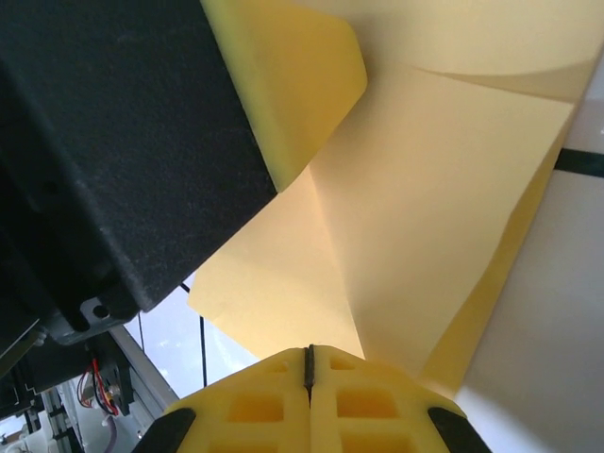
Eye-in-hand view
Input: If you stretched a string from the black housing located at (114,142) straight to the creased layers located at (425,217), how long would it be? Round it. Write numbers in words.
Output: seven centimetres
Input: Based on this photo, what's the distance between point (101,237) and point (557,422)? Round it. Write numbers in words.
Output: ten centimetres
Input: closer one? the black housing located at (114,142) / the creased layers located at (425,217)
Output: the black housing
